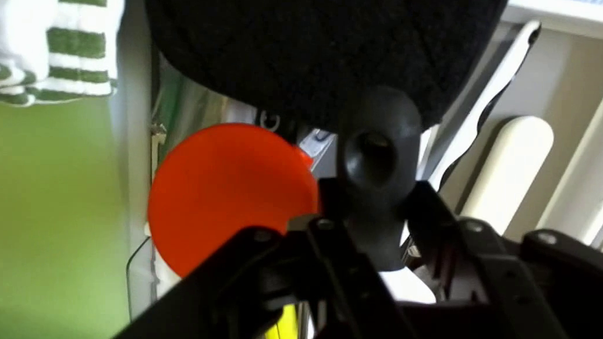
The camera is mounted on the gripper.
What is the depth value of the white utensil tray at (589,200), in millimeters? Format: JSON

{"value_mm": 253}

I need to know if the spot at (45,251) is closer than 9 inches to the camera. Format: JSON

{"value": false}

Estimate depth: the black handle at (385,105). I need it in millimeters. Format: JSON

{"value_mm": 150}

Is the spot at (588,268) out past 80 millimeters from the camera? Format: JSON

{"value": true}

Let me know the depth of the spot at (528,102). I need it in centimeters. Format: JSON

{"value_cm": 25.4}

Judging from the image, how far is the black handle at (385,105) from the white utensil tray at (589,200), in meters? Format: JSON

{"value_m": 0.177}

